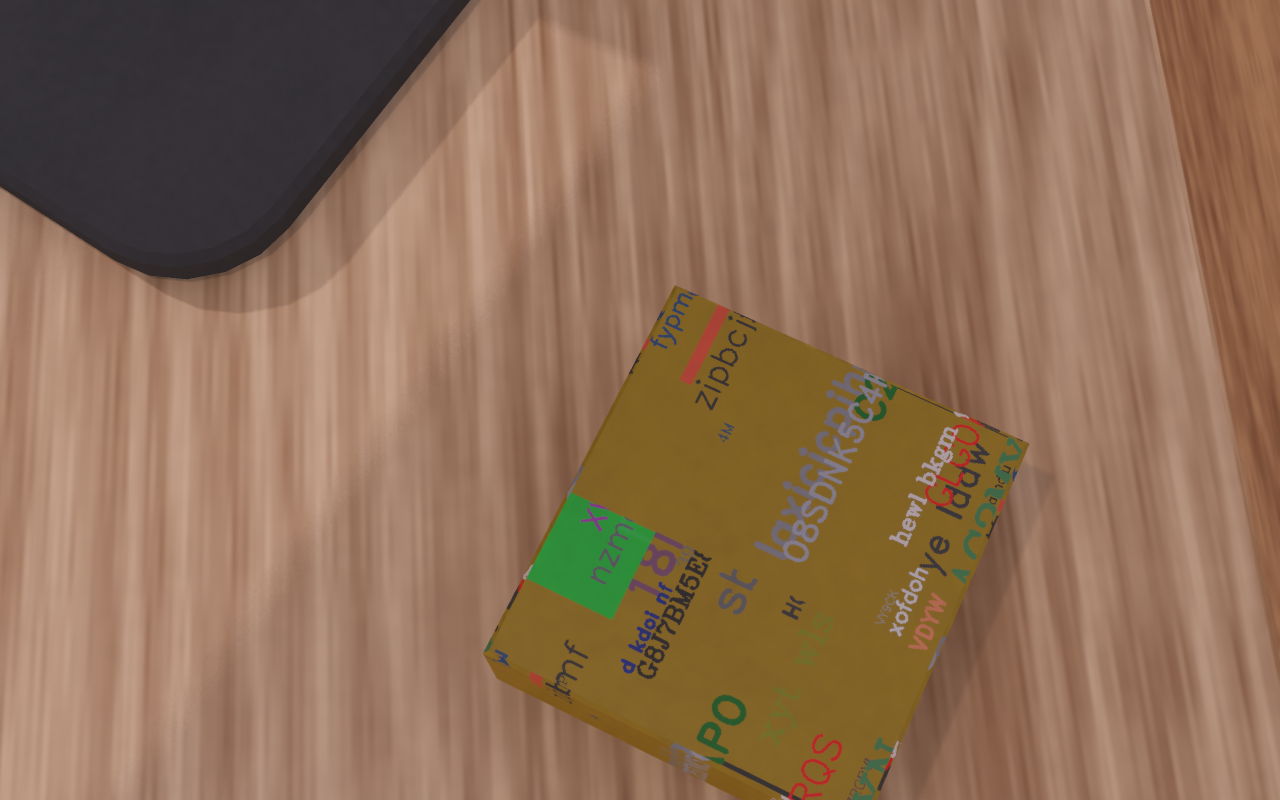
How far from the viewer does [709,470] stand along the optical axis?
28.7 cm

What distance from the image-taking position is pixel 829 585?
0.280 metres

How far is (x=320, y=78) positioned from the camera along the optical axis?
1.099 ft

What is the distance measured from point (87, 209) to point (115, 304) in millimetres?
20

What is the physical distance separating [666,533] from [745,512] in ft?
0.048

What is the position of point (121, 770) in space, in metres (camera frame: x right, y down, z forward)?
(-0.097, 0.069, 0.299)

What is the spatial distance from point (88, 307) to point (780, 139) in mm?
148

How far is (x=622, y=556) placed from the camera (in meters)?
0.282

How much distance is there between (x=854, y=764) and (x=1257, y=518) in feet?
2.491

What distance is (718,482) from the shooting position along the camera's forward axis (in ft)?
0.939

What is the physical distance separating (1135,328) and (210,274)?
0.621 ft

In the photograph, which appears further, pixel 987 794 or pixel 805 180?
pixel 805 180

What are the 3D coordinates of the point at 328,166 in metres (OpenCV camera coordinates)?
(-0.065, -0.048, 0.333)

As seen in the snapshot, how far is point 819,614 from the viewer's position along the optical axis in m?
0.278

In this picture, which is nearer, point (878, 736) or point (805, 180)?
point (878, 736)

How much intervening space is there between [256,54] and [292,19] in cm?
1.1

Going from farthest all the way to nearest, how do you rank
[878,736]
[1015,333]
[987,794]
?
[1015,333]
[987,794]
[878,736]

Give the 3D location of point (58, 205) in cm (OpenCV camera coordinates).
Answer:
(-11.8, -3.9, 32.6)

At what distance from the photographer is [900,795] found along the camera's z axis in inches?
11.68

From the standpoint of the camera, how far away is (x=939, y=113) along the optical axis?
34.3 centimetres

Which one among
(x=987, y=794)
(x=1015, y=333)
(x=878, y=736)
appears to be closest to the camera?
(x=878, y=736)

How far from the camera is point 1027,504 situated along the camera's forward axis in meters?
0.315
